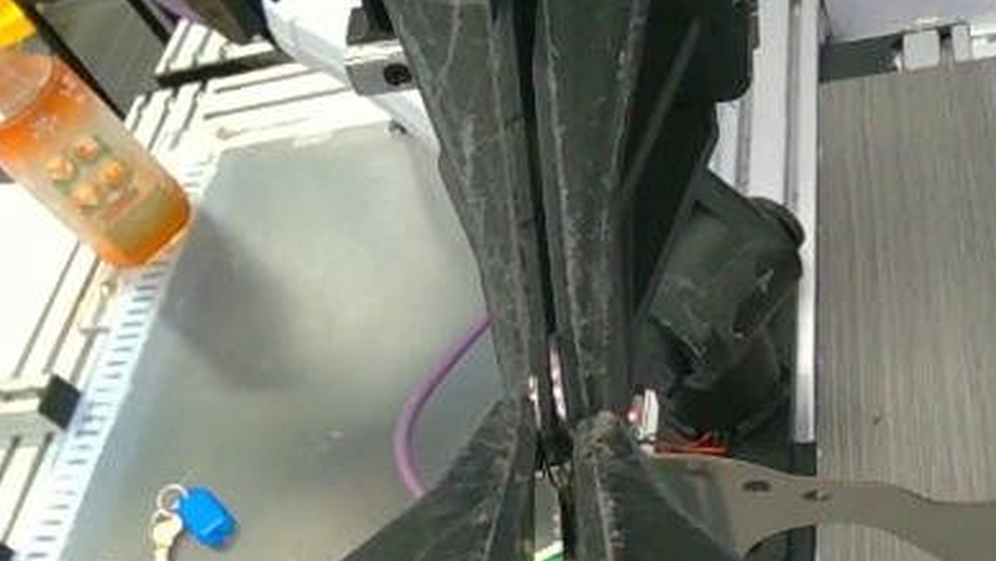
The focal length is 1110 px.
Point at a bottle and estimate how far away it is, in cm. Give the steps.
Location: (72, 149)
Endpoints: (12, 177), (97, 92)
Span in pixels = sqrt((97 - 12)^2 + (177 - 92)^2) = 120 px
Real span: about 7.8 cm
Distance = focal length * real span / span in pixels = 1110 * 7.8 / 120 = 72.2 cm
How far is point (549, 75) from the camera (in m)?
0.152
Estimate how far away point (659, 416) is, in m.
0.546
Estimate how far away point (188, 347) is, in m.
0.751
